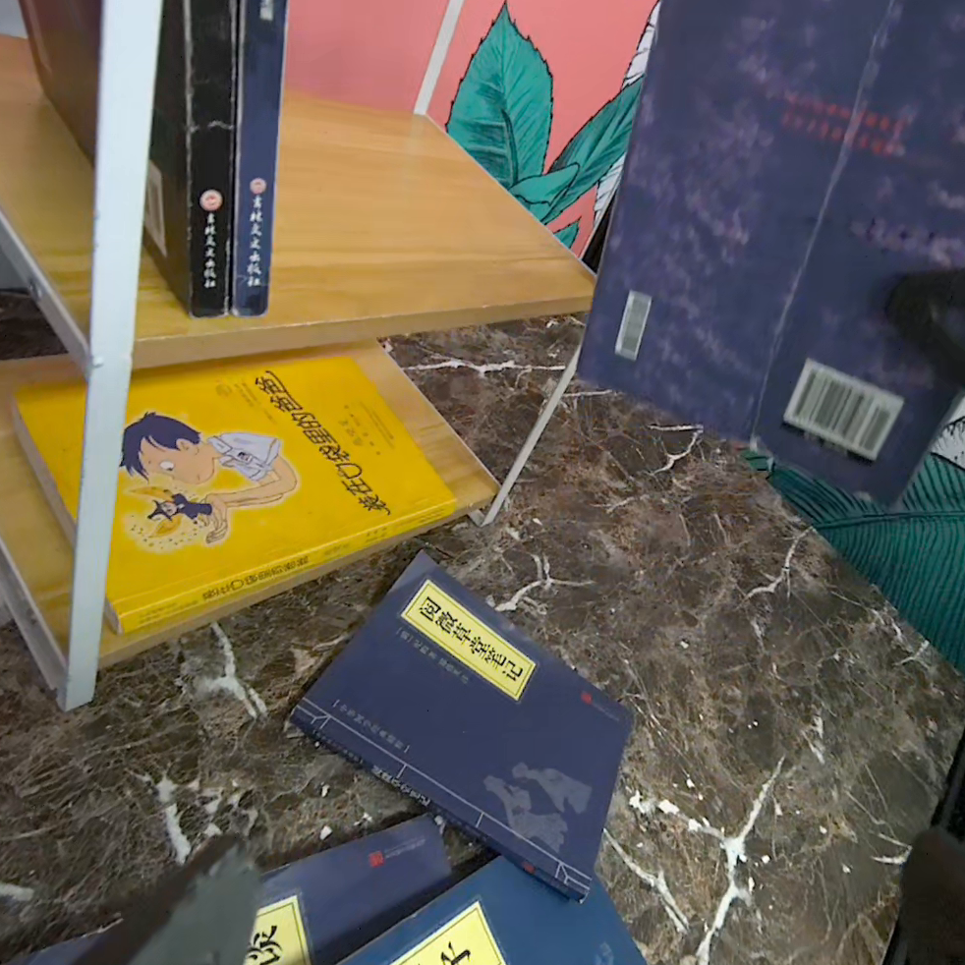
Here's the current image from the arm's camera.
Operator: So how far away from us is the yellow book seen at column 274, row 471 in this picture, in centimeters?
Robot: Approx. 41.0 cm
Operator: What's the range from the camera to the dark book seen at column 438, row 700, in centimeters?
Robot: Approx. 40.5 cm
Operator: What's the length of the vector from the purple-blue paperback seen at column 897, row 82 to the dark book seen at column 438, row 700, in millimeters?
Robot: Approx. 361 mm
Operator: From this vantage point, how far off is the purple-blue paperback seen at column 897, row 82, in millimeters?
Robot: Approx. 211 mm
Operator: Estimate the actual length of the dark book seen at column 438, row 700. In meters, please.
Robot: Approx. 0.184 m
